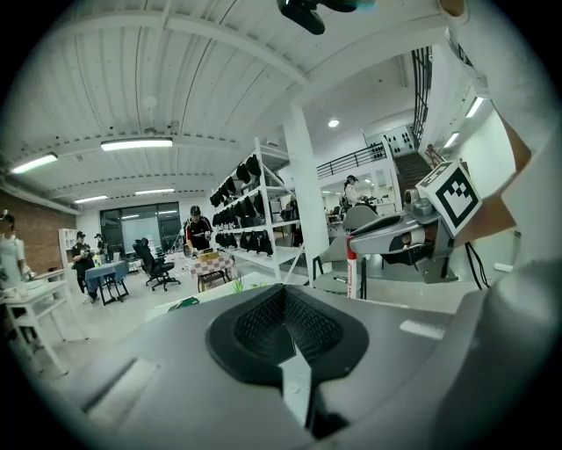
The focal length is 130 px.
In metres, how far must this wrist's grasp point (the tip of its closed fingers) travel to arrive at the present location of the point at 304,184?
1.484

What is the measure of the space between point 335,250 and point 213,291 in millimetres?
1188

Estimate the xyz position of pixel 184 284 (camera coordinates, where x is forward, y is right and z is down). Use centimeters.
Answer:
(232.7, -210.2, 134.6)

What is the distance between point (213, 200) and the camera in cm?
245.6

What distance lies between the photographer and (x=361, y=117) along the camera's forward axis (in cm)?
454.7

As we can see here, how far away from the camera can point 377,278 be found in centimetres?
121.3

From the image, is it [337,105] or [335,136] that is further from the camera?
[335,136]

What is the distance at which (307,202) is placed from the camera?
1.488 meters

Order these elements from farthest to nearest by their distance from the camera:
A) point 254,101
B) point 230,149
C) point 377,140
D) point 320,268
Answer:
point 377,140, point 230,149, point 254,101, point 320,268

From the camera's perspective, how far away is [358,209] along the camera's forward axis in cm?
134.8

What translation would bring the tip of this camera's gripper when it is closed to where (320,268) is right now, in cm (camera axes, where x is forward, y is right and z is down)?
(122.1, 39.0, 43.9)

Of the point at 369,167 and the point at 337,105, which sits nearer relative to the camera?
the point at 337,105

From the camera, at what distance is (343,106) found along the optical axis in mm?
3875

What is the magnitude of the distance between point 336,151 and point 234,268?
24.784 feet

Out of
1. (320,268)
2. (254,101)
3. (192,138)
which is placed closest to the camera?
(320,268)

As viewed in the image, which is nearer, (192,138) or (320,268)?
(320,268)

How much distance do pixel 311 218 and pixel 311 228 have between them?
0.361 feet

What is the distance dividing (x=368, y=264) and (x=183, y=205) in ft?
18.262

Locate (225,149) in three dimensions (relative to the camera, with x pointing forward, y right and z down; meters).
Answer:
(2.423, -1.181, -1.494)

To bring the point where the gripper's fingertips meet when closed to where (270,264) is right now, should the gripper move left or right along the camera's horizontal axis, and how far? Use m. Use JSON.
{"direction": "left", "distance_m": 0.142}

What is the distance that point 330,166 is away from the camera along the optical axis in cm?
698.8

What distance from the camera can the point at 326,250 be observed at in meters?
1.524

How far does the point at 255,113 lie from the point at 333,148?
6.261 metres

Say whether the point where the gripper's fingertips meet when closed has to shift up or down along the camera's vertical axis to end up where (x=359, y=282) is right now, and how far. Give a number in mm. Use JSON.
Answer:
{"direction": "down", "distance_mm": 453}

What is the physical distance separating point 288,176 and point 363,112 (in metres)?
4.442

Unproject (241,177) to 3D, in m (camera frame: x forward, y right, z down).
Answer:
(1.487, -0.477, -0.521)

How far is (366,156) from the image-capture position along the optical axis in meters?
5.989
